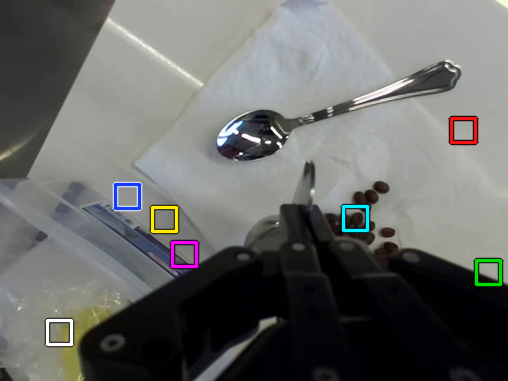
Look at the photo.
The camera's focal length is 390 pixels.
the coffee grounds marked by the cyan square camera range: 29.2 cm
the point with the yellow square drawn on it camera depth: 31.0 cm
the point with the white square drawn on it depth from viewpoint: 30.8 cm
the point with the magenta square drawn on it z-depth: 31.2 cm
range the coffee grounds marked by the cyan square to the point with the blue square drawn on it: 17.9 cm
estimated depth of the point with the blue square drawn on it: 30.9 cm
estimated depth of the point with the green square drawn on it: 29.3 cm
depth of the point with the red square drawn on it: 27.5 cm
